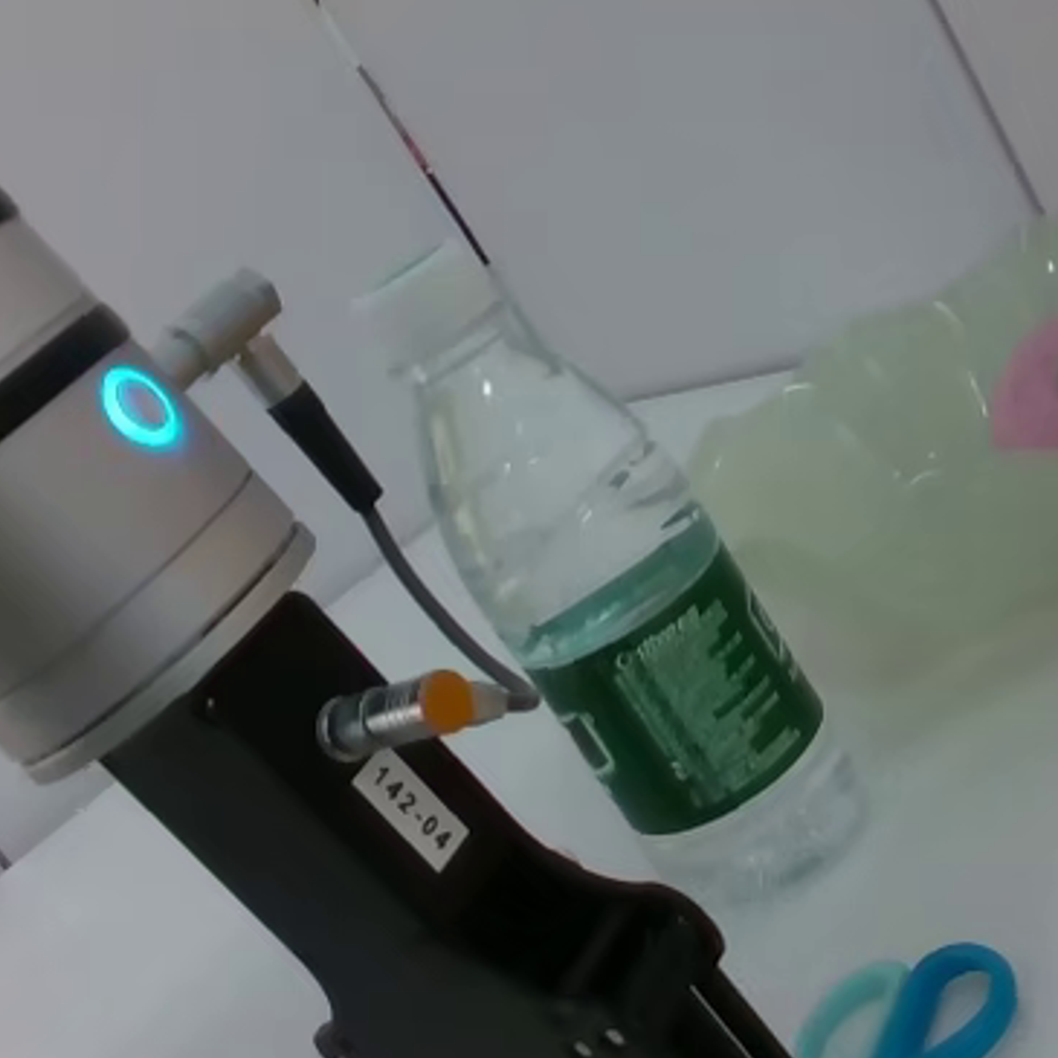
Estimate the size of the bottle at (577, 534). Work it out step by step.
Real size ≈ 17.4 cm
Edges: (404, 274), (804, 875)
Size in pixels = sqrt((804 - 404)^2 + (875 - 274)^2) = 722 px
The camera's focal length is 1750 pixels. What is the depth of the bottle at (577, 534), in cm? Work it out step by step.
Distance from the camera = focal length * real size / size in pixels = 1750 * 17.4 / 722 = 42.2 cm
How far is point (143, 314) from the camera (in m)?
0.91
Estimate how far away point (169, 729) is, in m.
0.26
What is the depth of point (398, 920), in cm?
27.2
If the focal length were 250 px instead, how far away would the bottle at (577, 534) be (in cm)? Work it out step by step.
Distance from the camera = focal length * real size / size in pixels = 250 * 17.4 / 722 = 6.0 cm
